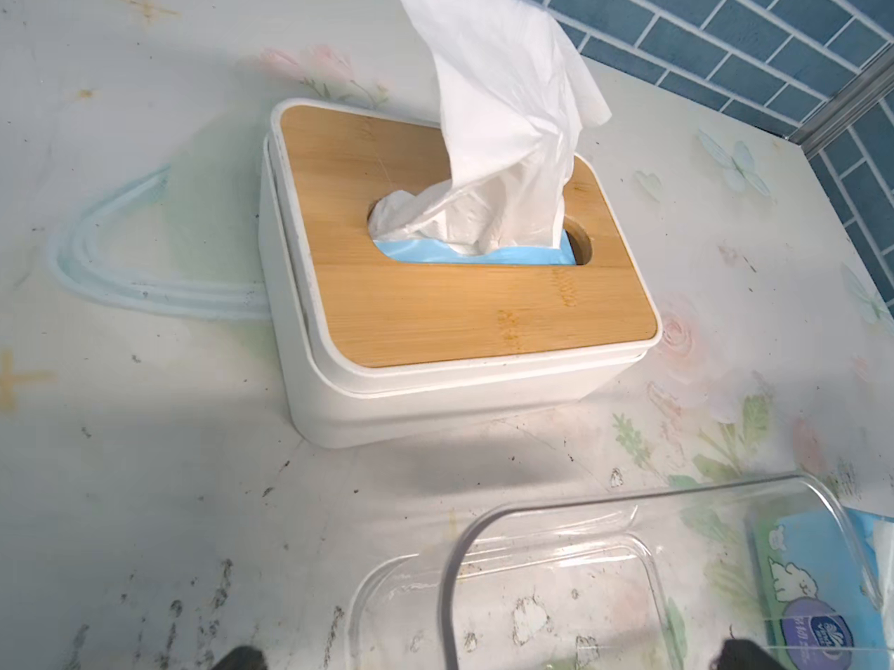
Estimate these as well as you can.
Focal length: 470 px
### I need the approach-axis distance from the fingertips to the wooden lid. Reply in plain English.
Depth-wise, along the approach, the wooden lid lies in front of the fingers by 4.2 in.

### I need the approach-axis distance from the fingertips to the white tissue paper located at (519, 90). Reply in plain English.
Depth-wise, along the approach, the white tissue paper located at (519, 90) lies in front of the fingers by 4.5 in.

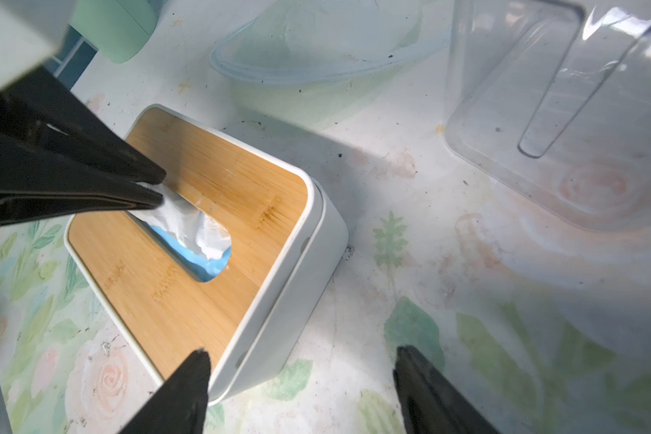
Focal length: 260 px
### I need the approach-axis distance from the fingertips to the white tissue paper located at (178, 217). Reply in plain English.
Depth-wise, along the approach, the white tissue paper lies in front of the fingers by 2.9 in.

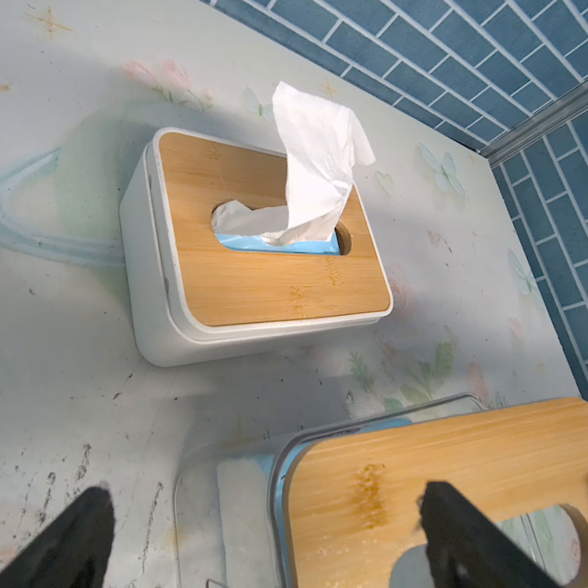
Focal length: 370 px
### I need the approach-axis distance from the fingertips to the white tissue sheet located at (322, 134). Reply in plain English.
Depth-wise, along the approach, the white tissue sheet located at (322, 134) lies in front of the fingers by 5.3 in.

